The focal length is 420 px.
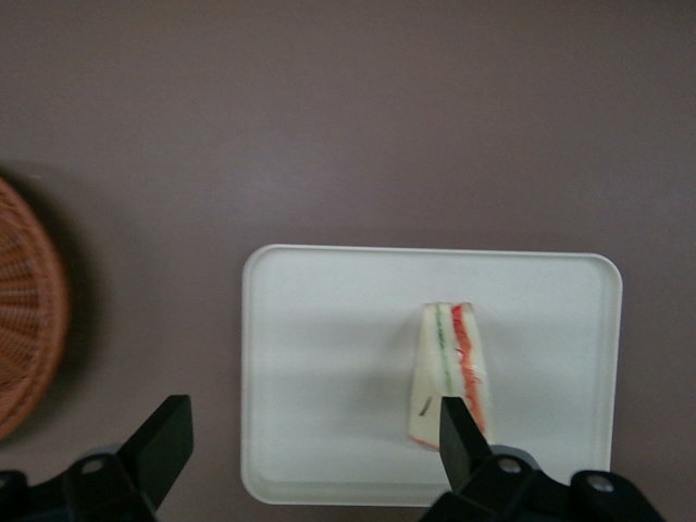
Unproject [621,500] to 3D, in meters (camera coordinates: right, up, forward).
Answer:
(0.058, -0.050, 0.090)

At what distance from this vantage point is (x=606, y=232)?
1.395 feet

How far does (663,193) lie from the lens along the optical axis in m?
0.424

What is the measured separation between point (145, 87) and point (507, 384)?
18.46 inches

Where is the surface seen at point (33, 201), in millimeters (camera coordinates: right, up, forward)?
(-314, 64, 414)

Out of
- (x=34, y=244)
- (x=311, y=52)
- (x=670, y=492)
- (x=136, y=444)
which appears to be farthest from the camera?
(x=670, y=492)

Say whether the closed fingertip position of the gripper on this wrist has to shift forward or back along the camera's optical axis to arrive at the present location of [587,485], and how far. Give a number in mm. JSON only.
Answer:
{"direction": "back", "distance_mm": 69}

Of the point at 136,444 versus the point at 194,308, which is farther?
the point at 194,308

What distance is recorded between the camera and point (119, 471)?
10.4 centimetres

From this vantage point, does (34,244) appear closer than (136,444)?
No

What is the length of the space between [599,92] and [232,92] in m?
0.365

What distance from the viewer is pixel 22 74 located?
16.10 inches

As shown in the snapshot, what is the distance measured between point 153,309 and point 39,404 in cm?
15.1

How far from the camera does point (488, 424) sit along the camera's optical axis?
43.2 centimetres

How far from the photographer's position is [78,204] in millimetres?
416

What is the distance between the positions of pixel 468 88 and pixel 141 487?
42.1 cm

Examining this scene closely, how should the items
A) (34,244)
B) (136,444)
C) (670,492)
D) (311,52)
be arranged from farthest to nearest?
1. (670,492)
2. (311,52)
3. (34,244)
4. (136,444)

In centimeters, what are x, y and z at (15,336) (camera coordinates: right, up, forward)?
(-32.7, -6.8, 40.9)

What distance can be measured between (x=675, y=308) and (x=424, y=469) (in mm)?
307

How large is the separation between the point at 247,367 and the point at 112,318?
144 mm

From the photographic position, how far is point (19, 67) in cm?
40.9

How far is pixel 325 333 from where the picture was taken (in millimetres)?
425

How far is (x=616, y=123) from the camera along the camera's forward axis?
419 mm

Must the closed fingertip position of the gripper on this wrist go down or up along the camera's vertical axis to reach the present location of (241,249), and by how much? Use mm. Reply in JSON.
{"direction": "up", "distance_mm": 70}

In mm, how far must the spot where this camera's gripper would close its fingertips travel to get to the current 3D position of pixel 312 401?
280

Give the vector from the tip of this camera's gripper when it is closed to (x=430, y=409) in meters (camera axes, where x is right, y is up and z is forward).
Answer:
(0.084, -0.077, 0.218)
